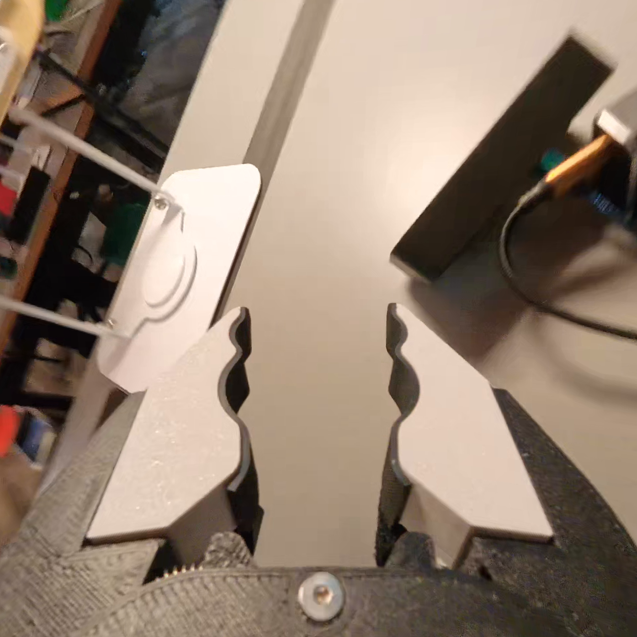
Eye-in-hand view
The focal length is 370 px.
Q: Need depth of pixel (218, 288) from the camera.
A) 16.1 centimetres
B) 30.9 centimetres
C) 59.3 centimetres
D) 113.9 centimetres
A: B
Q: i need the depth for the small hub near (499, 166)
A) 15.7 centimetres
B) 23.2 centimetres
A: A
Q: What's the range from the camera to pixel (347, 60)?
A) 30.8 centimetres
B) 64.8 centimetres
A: A
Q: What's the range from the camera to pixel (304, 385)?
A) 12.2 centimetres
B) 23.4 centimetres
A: B
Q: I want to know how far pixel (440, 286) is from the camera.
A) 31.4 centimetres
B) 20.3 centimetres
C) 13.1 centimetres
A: B
